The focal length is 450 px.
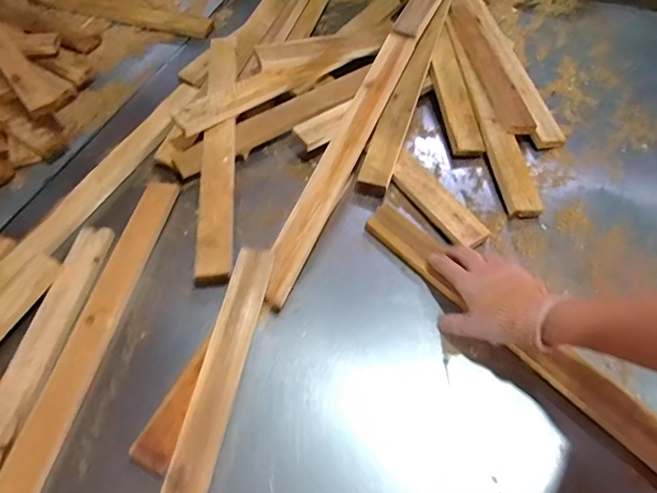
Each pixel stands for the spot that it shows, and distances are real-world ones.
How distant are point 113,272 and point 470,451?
554mm

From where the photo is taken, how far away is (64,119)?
88.0 centimetres

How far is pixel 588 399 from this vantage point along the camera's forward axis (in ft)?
1.77

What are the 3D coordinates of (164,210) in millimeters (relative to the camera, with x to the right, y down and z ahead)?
(-270, -60, 741)

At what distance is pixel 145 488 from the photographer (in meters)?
0.54

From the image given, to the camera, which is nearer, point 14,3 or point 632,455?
point 632,455

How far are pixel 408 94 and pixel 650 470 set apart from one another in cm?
64.5

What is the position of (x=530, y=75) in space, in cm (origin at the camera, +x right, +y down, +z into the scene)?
(40.3, -34.2, 89.4)

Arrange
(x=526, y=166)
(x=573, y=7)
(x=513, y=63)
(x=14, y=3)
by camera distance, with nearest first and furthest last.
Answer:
1. (x=526, y=166)
2. (x=513, y=63)
3. (x=573, y=7)
4. (x=14, y=3)

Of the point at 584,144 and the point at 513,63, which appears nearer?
the point at 584,144

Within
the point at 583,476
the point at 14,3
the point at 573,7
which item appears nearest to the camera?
the point at 583,476

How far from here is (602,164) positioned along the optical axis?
771 millimetres

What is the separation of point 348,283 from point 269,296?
115 mm

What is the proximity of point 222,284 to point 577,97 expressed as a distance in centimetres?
75.2

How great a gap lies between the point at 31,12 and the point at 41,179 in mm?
595

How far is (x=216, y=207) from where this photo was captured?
2.273ft

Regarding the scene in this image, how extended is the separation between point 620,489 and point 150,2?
1321mm

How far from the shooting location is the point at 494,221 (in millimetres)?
711

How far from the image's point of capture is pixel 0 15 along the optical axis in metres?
1.08

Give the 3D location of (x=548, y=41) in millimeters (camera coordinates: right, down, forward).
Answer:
(482, -449, 983)

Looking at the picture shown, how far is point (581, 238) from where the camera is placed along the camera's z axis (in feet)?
2.29

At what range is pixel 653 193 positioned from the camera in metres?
0.74

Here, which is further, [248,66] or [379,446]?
[248,66]
